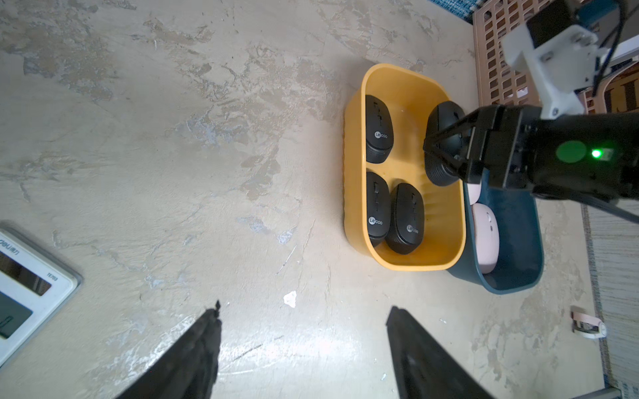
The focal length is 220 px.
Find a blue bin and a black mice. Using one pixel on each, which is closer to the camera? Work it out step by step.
Blue bin: at (516, 275), depth ≈ 34.9 cm
Black mice: at (378, 115), depth ≈ 31.7 cm
Depths: 31.7 < 34.9
Closer: black mice
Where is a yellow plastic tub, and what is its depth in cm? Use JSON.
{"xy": [409, 93], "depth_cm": 34.0}
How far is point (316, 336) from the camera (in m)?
0.272
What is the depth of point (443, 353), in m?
0.069
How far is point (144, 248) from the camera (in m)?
0.224
